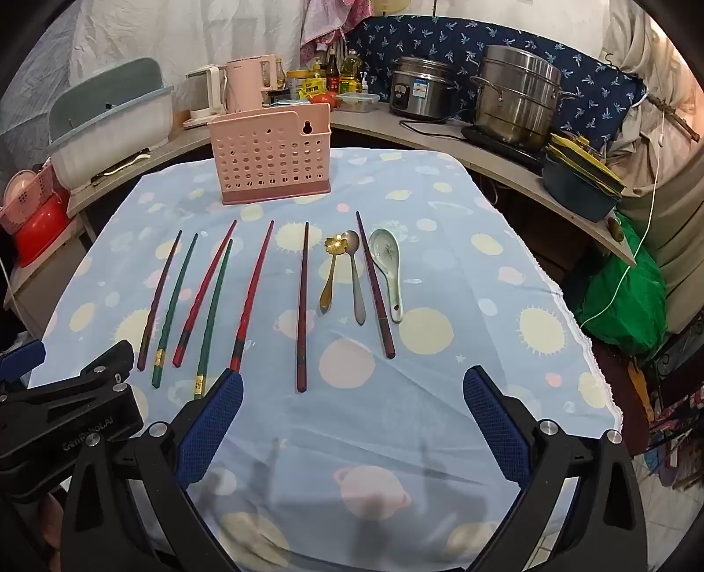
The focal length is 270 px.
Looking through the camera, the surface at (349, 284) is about 12 inches away.
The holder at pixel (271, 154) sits 14 inches from the camera.
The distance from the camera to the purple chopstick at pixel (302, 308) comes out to 10 inches.
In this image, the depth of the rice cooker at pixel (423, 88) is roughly 29 inches.
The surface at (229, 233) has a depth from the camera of 14 inches.
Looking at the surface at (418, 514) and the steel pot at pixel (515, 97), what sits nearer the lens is the surface at (418, 514).
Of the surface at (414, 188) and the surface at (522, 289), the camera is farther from the surface at (414, 188).
